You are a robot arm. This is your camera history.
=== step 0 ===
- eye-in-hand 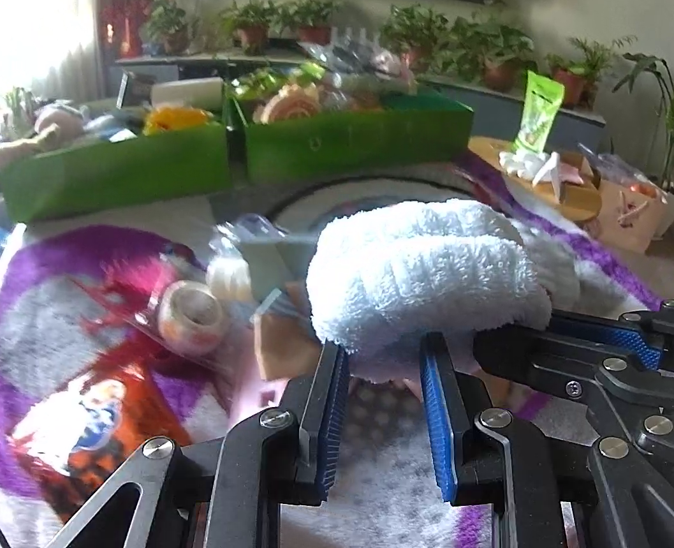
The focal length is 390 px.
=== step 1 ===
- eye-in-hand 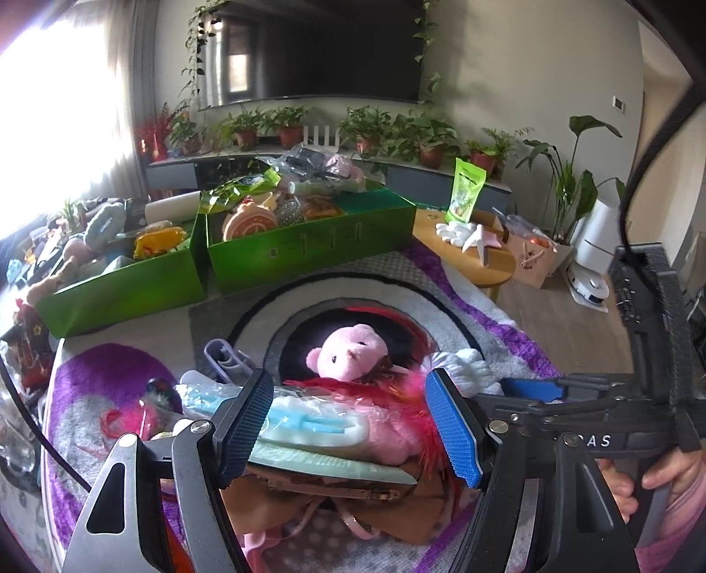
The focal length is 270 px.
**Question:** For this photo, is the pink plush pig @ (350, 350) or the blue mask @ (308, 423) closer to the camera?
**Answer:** The blue mask.

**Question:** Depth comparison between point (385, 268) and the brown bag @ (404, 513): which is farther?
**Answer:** Point (385, 268).

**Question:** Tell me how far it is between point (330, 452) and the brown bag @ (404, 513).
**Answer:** Approximately 73 mm.

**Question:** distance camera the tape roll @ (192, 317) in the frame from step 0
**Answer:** Approximately 212 mm.

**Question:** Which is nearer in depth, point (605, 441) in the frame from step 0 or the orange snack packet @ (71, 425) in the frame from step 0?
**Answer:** Point (605, 441) in the frame from step 0.

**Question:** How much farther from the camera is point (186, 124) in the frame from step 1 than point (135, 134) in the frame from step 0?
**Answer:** 1064 mm.

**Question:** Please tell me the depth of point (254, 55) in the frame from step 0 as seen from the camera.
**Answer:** Approximately 1661 mm.

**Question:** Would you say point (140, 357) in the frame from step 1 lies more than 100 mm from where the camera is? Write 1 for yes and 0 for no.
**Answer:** 1

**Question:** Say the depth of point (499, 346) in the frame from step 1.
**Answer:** Approximately 257 mm.

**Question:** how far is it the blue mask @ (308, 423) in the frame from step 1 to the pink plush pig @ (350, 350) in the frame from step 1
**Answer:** Approximately 62 mm.

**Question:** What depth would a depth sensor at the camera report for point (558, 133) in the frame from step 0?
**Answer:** Approximately 1269 mm.

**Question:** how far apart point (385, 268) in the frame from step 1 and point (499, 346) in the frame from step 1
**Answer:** Approximately 173 mm.

